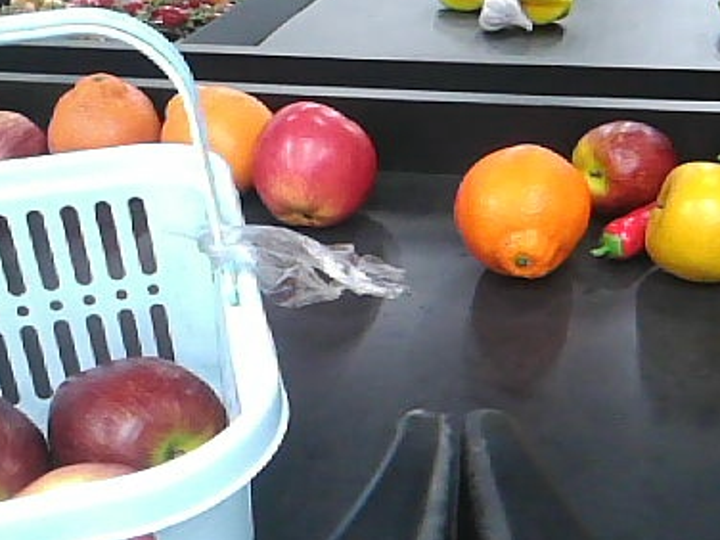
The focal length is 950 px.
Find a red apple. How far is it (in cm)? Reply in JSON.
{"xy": [623, 156], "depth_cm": 72.2}
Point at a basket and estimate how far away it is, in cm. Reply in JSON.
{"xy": [73, 267], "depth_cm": 51.9}
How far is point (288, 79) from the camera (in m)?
0.95
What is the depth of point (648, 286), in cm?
66.6
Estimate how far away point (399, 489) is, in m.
0.10
